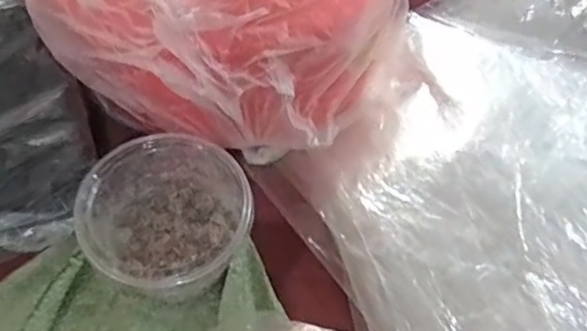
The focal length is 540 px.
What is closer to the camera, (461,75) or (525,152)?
(525,152)

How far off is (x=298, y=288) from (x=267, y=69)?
0.166 meters

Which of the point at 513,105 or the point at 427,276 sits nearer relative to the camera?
the point at 427,276

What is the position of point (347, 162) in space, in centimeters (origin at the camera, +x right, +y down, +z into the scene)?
(4.6, -0.2, 45.6)

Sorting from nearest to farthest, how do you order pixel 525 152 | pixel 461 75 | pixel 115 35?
pixel 115 35, pixel 525 152, pixel 461 75

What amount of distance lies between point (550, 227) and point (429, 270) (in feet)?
0.341

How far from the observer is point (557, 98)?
487 mm

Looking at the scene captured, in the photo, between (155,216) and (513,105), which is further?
(513,105)

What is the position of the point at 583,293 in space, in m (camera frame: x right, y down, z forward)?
(0.211, 0.093, 0.393)

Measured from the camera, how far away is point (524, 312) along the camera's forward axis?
0.381 metres

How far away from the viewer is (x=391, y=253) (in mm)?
399

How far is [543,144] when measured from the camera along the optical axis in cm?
45.8

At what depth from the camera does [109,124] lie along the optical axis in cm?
47.5

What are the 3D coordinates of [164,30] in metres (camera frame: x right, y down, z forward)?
(-0.079, -0.083, 0.334)

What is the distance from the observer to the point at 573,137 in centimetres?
46.2

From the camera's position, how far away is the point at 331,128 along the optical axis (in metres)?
0.453

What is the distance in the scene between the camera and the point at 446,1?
0.549 meters

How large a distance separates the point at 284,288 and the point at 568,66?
0.335 meters

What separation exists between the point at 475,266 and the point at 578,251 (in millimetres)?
81

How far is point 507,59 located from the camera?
511mm

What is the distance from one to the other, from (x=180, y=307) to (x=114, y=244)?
0.224ft

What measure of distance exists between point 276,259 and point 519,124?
23.9 centimetres

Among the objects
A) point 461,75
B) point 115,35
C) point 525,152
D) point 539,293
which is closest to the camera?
point 115,35
